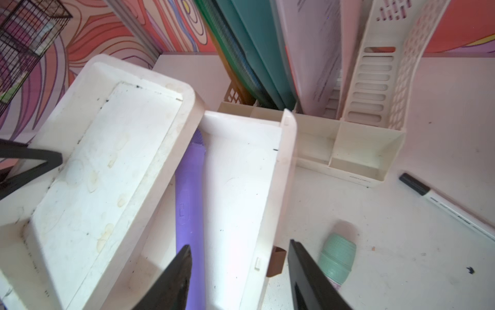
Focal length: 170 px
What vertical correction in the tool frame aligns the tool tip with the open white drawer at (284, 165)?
0.8cm up
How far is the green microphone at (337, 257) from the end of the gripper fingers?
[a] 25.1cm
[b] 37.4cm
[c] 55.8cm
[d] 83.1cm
[a] 25.1cm
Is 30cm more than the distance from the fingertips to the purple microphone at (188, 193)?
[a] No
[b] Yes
[b] Yes
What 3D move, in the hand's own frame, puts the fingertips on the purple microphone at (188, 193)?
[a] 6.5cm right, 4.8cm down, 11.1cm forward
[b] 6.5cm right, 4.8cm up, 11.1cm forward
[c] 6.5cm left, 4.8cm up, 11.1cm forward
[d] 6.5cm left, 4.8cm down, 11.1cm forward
[d] 6.5cm left, 4.8cm down, 11.1cm forward
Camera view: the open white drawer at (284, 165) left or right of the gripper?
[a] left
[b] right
[b] right
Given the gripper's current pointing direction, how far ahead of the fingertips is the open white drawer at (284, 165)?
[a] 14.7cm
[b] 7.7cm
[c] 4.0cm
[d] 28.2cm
[b] 7.7cm
